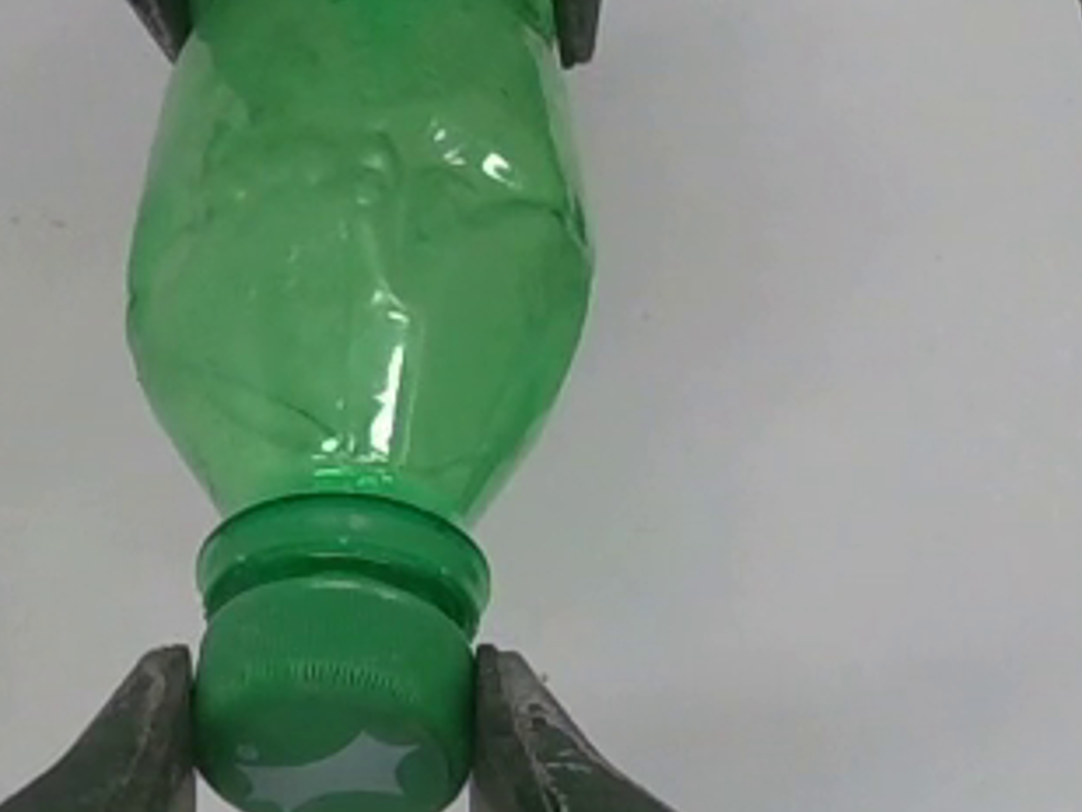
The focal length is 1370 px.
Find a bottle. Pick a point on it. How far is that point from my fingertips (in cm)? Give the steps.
Where the fingertips would meet: pixel (341, 666), depth ≈ 14.9 cm
Bottle: pixel (358, 264), depth ≈ 15.7 cm
Ahead = object depth - fingertip depth = 15.7 - 14.9 = 0.8 cm
Right of the fingertips ≈ 0.2 cm
Down from the fingertips ≈ -4.5 cm
Straight-line distance = √(ahead² + right² + down²) = √(0.8² + 0.2² + (-4.5)²) = 4.6 cm
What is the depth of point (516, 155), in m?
0.169
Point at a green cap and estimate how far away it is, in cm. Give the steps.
Pixel: (334, 670)
Opposite edges: (202, 658), (471, 674)
Apparent size = √((471 - 202)² + (674 - 658)²) = 269 px
Physical size ≈ 2.8 cm
Distance from the camera = focal length × physical size / apparent size = 1370 × 2.8 / 269 = 14.3 cm
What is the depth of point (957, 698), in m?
0.362
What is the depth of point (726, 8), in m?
0.346
